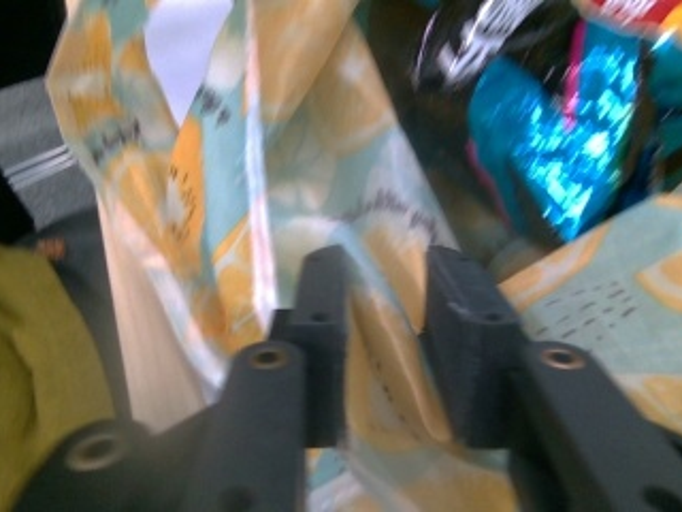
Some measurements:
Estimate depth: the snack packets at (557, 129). 0.143 m.
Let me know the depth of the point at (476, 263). 0.096 m.
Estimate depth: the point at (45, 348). 0.279 m.
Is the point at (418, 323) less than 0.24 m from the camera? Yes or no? Yes.
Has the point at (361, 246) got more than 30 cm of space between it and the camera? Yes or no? No.
